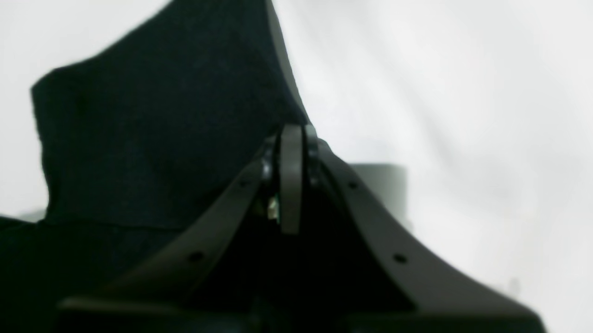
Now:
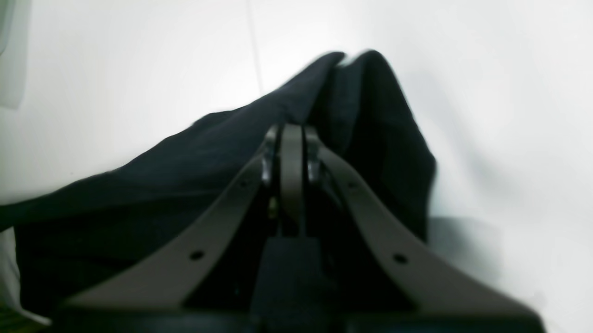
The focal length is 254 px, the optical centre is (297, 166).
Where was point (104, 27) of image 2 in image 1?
out of view
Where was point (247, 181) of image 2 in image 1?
on the gripper
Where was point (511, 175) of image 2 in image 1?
out of view
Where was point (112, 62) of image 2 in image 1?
out of view
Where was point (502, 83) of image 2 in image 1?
out of view
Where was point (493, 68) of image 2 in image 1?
out of view
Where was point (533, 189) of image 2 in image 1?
out of view
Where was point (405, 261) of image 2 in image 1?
on the gripper
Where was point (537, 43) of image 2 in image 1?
out of view
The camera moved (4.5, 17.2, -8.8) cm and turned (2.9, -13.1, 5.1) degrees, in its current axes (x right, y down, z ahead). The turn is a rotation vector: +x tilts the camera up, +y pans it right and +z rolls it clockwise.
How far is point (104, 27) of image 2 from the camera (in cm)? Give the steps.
Same point in image 1: out of view, so can't triangulate
Depth by eye ~ 31.3 cm
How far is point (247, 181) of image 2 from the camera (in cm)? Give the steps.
Same point in image 1: it moves with the camera, so can't triangulate
Depth by eye ~ 8.7 cm
